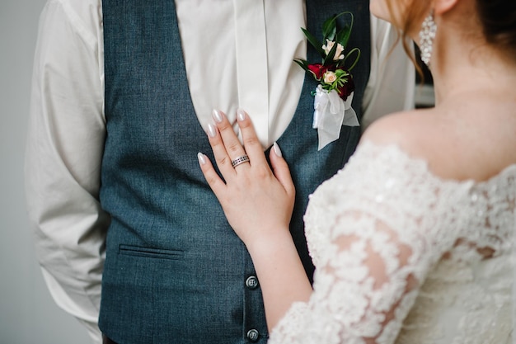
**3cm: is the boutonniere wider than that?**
yes

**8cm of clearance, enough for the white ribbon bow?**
yes

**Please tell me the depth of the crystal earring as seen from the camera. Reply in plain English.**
The crystal earring sits 93.4cm from the camera.

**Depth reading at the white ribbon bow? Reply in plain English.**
The range from the camera to the white ribbon bow is 107.5cm.

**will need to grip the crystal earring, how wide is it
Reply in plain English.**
The crystal earring measures 1.5cm across.

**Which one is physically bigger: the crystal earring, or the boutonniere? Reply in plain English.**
Size-wise, of the crystal earring and the boutonniere, the bigger one is the boutonniere.

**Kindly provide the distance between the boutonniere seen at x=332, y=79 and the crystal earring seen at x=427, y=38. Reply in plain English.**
The straight-line distance between the boutonniere seen at x=332, y=79 and the crystal earring seen at x=427, y=38 is 16.8cm.

